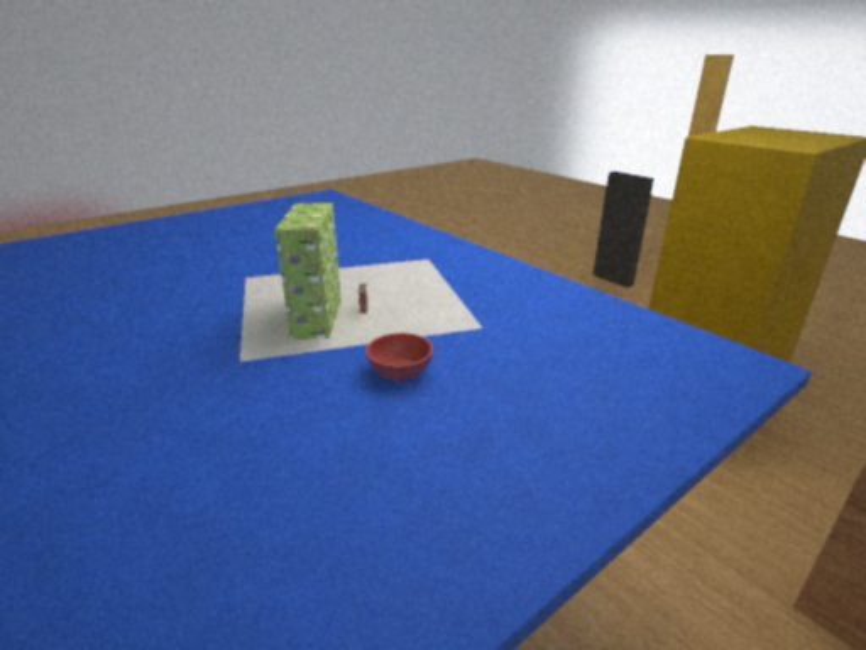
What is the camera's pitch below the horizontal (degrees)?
28
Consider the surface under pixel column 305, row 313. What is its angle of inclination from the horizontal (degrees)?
90
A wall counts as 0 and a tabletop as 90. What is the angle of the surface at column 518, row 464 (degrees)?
90
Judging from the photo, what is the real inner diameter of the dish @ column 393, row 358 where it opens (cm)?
10
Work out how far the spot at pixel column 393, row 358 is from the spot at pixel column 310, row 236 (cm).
24
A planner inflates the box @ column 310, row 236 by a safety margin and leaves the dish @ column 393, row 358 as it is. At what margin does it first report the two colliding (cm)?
12
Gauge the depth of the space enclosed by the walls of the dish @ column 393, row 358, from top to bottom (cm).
4
